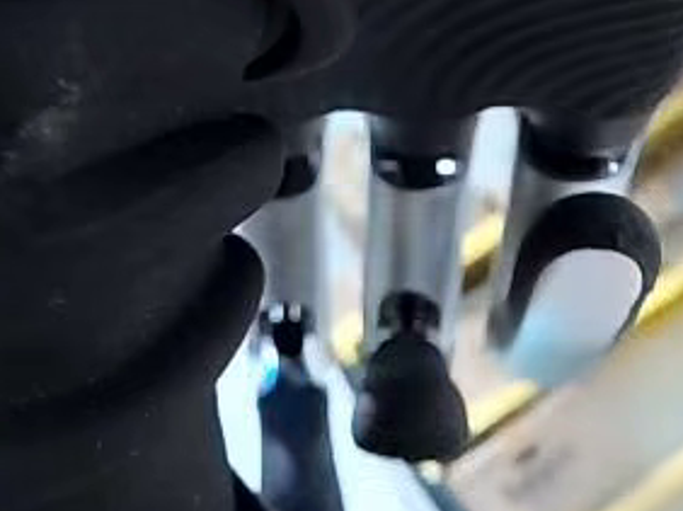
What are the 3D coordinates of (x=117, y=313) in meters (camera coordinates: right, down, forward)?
(-0.020, 0.005, 0.064)

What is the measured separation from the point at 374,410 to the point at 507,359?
2.9cm

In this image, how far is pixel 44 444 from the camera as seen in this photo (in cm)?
6.6

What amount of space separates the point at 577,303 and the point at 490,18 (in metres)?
0.08

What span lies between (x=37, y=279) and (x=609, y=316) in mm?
115

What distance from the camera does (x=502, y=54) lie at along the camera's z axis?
2.92 inches

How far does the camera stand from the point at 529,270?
0.433 ft

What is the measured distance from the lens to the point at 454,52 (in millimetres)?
74

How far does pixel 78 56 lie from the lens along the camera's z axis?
0.159 feet

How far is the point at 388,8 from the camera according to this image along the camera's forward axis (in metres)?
0.07

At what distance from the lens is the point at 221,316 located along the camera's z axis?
0.07m

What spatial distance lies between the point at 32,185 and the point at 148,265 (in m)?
0.01

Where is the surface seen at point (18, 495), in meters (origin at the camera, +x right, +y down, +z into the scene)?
(-0.031, 0.022, 0.065)

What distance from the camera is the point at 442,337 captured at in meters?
0.15

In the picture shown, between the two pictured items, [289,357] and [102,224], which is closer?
[102,224]

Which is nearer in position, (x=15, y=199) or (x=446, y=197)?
(x=15, y=199)

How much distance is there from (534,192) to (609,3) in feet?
0.17

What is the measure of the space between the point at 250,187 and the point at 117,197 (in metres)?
0.01

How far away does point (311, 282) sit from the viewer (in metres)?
0.14

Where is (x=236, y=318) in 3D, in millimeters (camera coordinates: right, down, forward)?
(-10, 6, 71)
